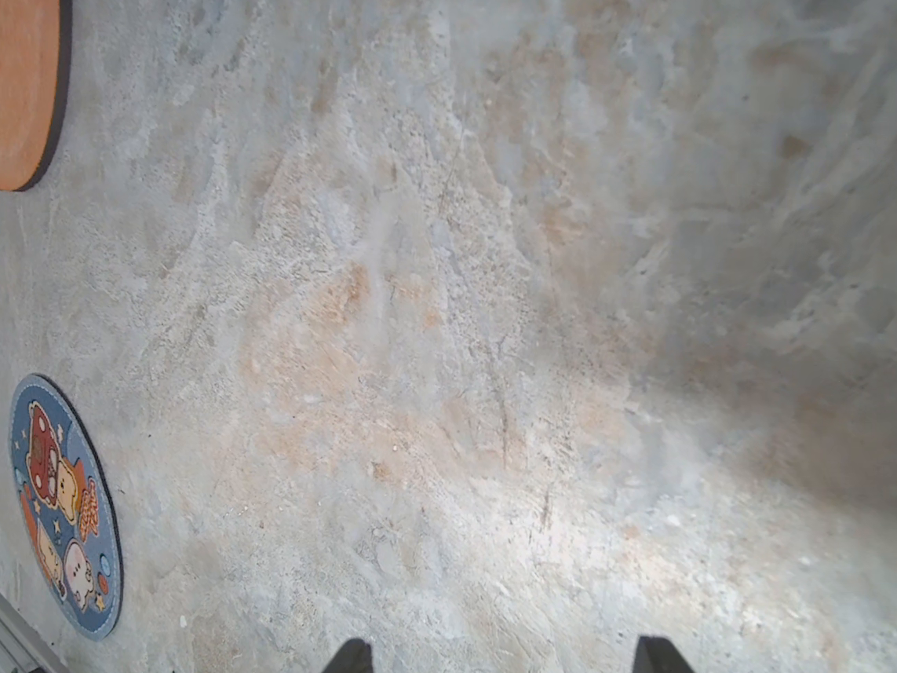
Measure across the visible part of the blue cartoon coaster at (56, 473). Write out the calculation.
Actual size ≈ 18.3 cm
Opposite edges: (33, 375), (98, 639)
Size in pixels = √((98 - 33)² + (639 - 375)²) = 272 px
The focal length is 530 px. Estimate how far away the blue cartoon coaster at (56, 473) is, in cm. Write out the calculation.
Distance = focal length · actual size / size in pixels = 530 · 18.3 / 272 = 35.7 cm
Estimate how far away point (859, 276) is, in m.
0.107
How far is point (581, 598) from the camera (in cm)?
15.5
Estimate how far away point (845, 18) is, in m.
0.102
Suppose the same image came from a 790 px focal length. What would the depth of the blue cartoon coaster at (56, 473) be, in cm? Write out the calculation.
Distance = focal length · actual size / size in pixels = 790 · 18.3 / 272 = 53.2 cm
